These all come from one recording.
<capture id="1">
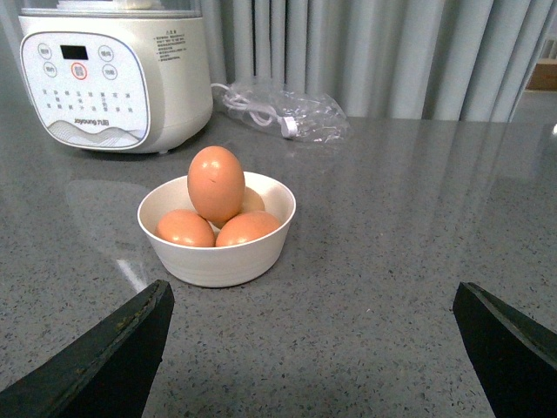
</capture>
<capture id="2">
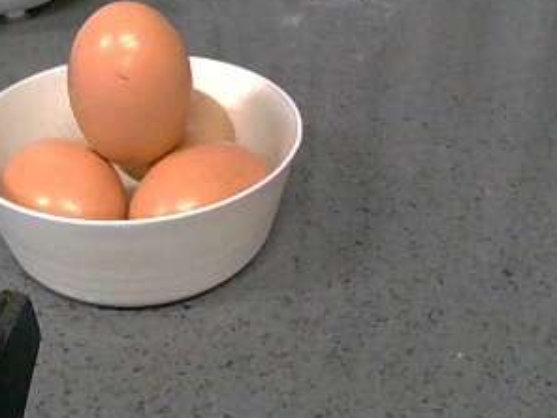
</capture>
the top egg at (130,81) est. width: 4.3 cm
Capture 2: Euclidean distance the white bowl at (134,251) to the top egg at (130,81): 5.6 cm
